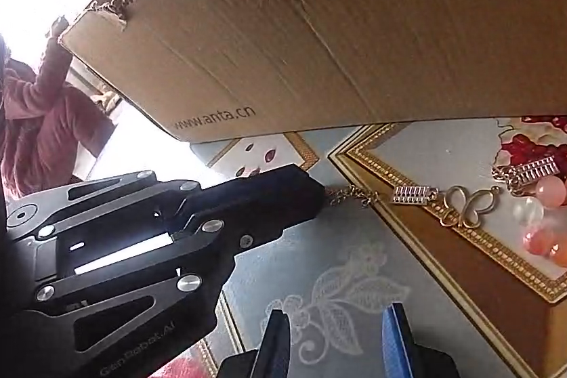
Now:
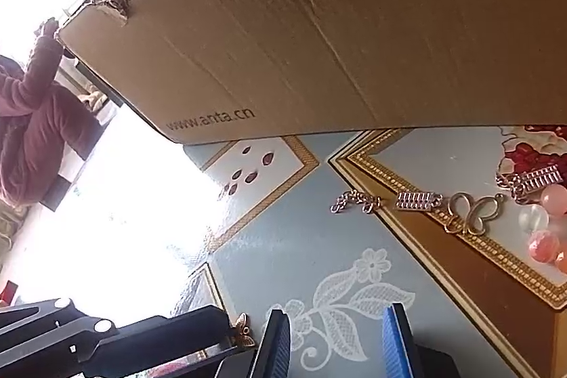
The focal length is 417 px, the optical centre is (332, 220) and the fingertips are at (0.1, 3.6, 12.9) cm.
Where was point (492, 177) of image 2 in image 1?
[488, 169]
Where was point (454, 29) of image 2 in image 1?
[447, 22]
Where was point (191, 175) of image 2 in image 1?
[197, 172]
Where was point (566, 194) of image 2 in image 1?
[562, 186]
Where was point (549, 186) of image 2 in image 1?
[545, 178]
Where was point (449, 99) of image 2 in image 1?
[445, 92]
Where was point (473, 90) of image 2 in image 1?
[469, 83]
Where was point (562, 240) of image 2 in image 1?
[557, 233]
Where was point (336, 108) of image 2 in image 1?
[333, 104]
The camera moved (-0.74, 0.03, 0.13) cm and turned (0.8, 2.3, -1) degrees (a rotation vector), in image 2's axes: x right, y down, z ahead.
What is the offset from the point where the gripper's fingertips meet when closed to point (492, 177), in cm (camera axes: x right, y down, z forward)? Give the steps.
Match in image 1: (488, 169)
Lens distortion: small
Without the rotation = (488, 169) rotated by (-0.8, -2.3, 1) degrees = (470, 178)
Parallax in x = 470 - 492 = -22 px
Pixels from centre = 470 - 332 = 138 px
Depth = (focal length * move right - pixels from centre * move ahead) / parallax = (417 * (-0.74) - 138 * 0.13) / (-22) = (-308.58 - 17.94) / (-22) = -326.52 / (-22) = 14.8 cm
Right of the camera ~ 6.1 cm
Down from the camera ~ -1.6 cm
Offset = (right, down, depth) - fingertips = (6.1, -1.6, 14.8) - (0.1, 3.6, 12.9) = (6.0, -5.2, 1.9) cm
Is that point where the fingertips would close? no
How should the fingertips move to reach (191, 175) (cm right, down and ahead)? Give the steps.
Match in image 1: (197, 172)
Lens distortion: too large to triangulate
Depth by eye ~ 24.4 cm
Right of the camera ~ -8.6 cm
Down from the camera ~ -2.8 cm
Offset = (right, down, depth) - fingertips = (-8.6, -2.8, 24.4) - (0.1, 3.6, 12.9) = (-8.7, -6.4, 11.5) cm
Is that point where the fingertips would close? no
